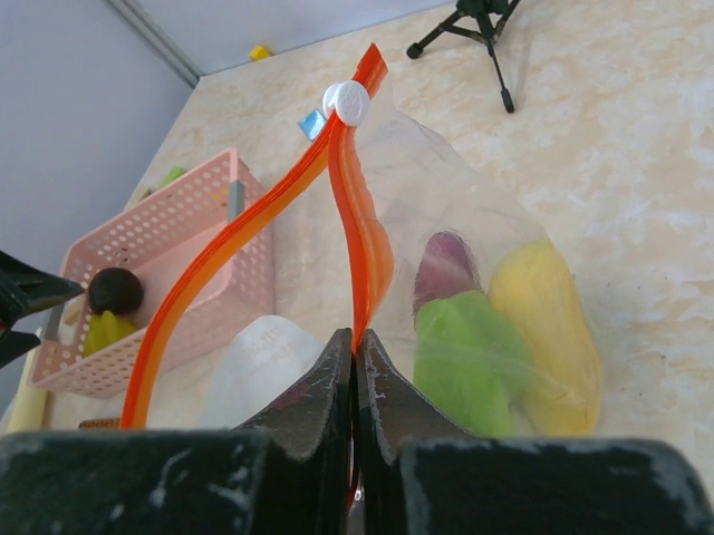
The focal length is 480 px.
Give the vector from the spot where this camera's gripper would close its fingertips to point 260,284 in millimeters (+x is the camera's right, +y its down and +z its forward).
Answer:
(-100, -4, 356)

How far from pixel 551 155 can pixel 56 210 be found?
0.755m

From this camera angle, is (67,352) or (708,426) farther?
(67,352)

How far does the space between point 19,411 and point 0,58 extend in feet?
1.686

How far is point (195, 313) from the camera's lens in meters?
0.450

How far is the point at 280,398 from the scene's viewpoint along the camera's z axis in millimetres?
92

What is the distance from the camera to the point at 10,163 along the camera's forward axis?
735 millimetres

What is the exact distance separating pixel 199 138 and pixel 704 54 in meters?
0.691

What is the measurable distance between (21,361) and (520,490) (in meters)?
0.911

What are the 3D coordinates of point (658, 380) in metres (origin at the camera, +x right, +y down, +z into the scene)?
(0.192, 0.072, 0.299)

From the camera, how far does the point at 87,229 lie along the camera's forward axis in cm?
83.0

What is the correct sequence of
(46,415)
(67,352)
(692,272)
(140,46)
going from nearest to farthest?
(692,272) → (67,352) → (46,415) → (140,46)

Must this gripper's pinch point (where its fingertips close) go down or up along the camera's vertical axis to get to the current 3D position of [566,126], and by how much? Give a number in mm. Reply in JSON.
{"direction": "up", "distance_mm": 151}

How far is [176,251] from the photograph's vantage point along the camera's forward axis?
66.1 centimetres

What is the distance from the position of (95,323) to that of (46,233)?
279 millimetres

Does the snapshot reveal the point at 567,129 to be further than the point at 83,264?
No

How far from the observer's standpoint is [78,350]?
59.5 centimetres

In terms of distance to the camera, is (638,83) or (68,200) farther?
(68,200)

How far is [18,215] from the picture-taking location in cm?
74.6

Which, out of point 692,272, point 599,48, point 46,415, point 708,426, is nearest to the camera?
point 708,426

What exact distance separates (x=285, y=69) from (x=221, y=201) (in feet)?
0.964

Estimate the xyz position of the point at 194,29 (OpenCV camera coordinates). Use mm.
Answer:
(-290, -426, 866)

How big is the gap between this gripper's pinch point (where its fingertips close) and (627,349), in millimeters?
251

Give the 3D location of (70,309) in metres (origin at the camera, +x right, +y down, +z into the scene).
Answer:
(-0.366, 0.054, 0.621)

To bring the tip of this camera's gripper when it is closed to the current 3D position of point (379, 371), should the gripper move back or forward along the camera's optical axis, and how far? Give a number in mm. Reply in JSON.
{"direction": "back", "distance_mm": 43}

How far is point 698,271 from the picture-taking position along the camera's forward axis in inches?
12.53

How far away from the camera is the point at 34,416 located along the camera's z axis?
60.8 centimetres
